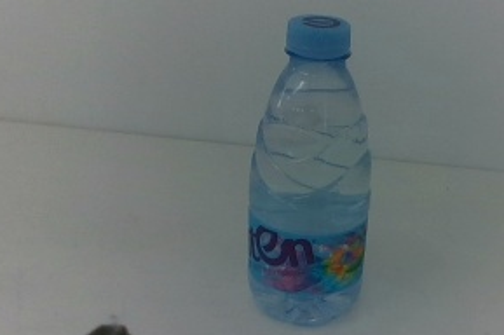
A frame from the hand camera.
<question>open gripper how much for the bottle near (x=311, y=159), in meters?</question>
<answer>Approx. 0.062 m</answer>
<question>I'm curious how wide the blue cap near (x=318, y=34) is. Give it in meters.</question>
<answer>Approx. 0.030 m</answer>
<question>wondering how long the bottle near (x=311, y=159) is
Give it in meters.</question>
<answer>Approx. 0.167 m</answer>
